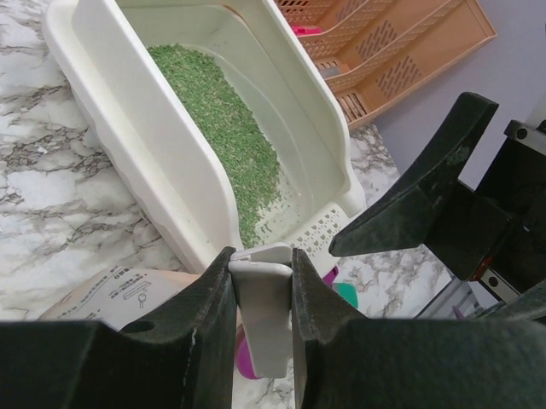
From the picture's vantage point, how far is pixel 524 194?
194 mm

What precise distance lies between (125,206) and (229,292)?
0.332 metres

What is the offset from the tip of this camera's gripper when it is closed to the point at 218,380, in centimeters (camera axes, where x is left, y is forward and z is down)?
(1.1, -5.5, 2.5)

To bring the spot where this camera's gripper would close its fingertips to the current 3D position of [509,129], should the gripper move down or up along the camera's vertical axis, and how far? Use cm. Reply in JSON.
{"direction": "up", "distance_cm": 6.3}

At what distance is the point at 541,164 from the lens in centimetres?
18.7

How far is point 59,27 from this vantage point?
34.6cm

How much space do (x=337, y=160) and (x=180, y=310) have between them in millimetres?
455

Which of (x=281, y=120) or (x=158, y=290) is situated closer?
(x=158, y=290)

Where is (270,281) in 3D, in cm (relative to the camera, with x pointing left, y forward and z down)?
(0.1, 12.5, 2.6)

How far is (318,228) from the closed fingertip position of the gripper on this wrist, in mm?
318

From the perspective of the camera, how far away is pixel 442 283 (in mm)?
740

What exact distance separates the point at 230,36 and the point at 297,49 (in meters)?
0.120

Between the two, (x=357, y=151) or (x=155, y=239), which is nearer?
(x=155, y=239)

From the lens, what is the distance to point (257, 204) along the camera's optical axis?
51.5 centimetres

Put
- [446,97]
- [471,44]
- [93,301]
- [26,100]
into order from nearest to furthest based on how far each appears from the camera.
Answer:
1. [93,301]
2. [26,100]
3. [471,44]
4. [446,97]

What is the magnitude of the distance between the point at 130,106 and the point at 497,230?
0.314 metres

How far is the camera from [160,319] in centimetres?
7.8

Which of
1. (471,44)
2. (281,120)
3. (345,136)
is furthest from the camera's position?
(471,44)

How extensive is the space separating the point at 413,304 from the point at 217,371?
64.0 centimetres

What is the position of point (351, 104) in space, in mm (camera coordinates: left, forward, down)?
(-164, 771, -210)

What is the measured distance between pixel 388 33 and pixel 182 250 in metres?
0.601

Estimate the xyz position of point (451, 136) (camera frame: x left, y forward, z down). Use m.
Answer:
(-0.101, 0.205, -0.038)

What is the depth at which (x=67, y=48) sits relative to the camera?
34.3cm

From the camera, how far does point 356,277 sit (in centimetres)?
59.1

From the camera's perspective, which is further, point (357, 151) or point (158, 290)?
point (357, 151)

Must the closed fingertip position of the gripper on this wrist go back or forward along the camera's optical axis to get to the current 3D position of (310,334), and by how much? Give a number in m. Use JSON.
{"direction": "back", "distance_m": 0.082}

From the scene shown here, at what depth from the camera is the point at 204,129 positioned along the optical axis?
0.500 m
